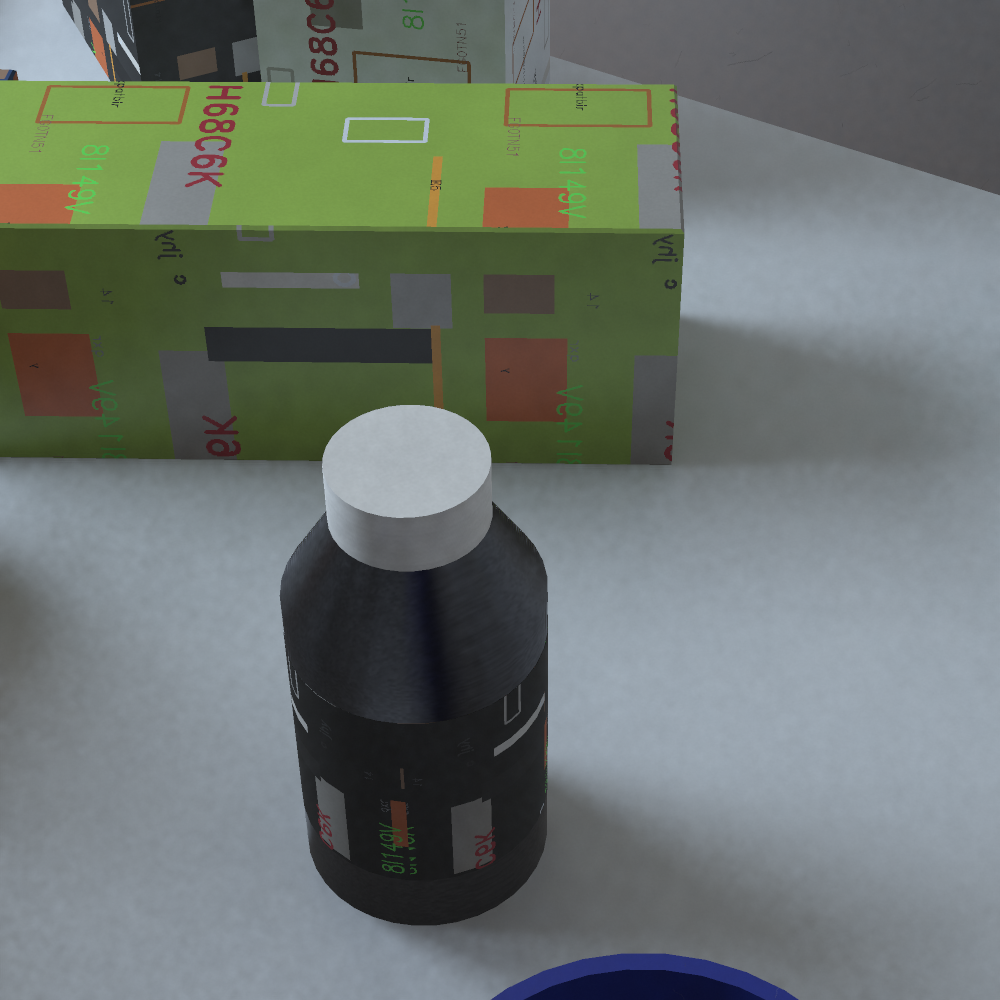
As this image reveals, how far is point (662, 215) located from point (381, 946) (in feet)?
0.576

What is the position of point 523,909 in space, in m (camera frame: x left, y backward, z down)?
(-0.005, -0.436, 0.083)

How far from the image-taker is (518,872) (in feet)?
1.431

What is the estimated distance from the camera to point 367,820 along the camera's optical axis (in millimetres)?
414

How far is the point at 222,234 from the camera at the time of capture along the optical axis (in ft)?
1.605

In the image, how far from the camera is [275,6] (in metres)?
0.580

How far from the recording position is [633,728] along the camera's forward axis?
471 mm

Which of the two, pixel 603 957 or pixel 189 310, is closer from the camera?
pixel 603 957

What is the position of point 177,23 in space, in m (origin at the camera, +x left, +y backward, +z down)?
(0.092, -0.617, -0.137)

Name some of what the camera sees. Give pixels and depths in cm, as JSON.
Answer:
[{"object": "bottle", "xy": [418, 674], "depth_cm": 38.4}]

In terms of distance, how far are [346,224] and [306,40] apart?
11.7 centimetres

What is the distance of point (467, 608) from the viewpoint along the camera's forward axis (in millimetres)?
384

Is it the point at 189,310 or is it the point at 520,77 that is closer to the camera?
the point at 189,310

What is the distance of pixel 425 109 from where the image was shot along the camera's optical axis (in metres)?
0.522

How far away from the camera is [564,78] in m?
0.665

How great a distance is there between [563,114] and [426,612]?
0.592 ft

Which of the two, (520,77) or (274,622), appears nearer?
(274,622)
